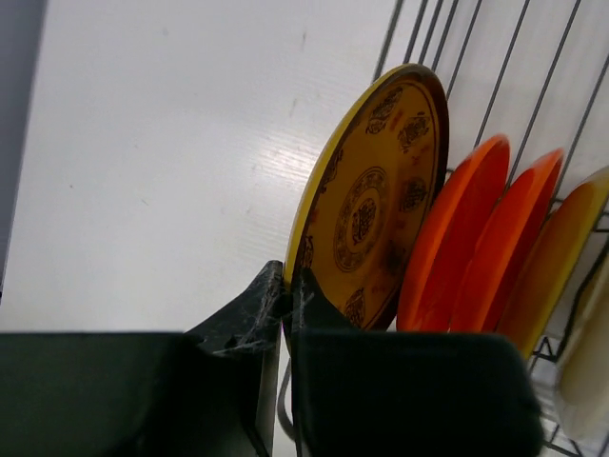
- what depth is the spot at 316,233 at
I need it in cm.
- I'd say 15.6 centimetres.
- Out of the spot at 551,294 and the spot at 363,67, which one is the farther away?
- The spot at 363,67 is deeper.
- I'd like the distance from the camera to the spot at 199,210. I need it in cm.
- 36.2 centimetres.
